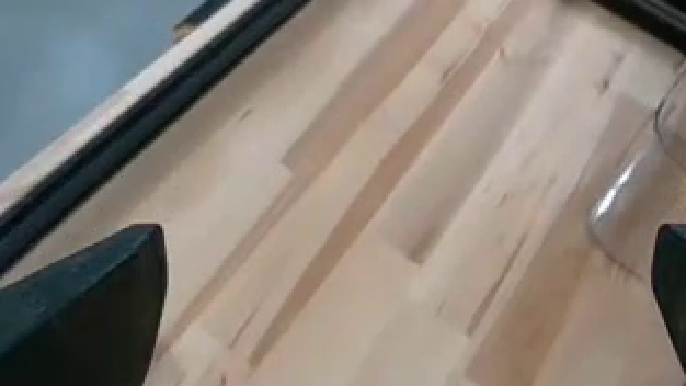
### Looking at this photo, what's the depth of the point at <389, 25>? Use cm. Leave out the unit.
55.3

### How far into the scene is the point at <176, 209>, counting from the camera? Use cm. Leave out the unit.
43.1

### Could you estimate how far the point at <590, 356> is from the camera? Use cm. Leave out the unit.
43.7

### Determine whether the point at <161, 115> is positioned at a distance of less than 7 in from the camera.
no

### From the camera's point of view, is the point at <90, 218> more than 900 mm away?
no

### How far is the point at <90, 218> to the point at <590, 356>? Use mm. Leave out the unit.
309

